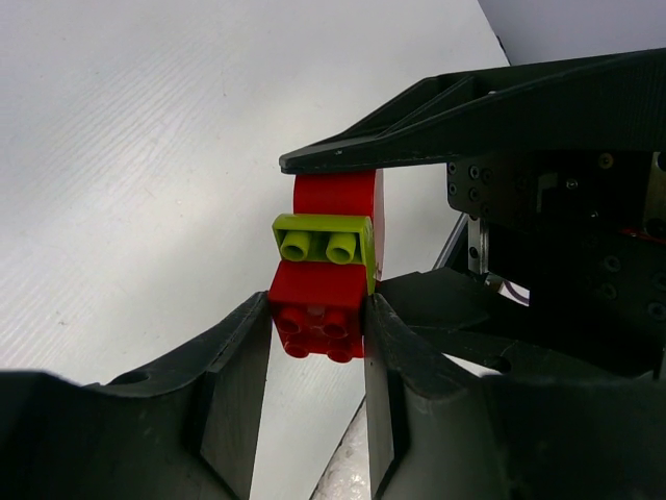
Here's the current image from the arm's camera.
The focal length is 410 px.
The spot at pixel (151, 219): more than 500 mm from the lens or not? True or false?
false

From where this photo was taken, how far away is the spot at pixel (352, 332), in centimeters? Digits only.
14

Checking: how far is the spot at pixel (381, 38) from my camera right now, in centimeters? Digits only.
43

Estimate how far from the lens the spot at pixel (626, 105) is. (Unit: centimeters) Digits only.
10

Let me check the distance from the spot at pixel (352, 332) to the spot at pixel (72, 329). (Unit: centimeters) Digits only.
21

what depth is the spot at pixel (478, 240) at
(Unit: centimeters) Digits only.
19

